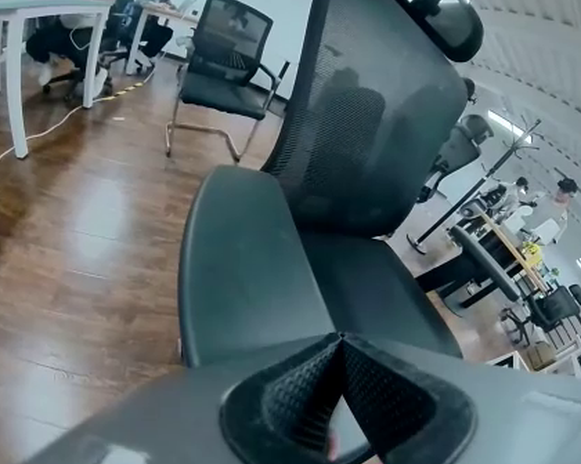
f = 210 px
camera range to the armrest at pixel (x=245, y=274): 12.1 centimeters
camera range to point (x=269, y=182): 20.4 centimeters
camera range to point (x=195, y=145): 141.1 centimeters
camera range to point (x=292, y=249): 14.9 centimeters
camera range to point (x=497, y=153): 260.0 centimeters
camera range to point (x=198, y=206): 14.4 centimeters
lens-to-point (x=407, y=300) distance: 43.3 centimeters
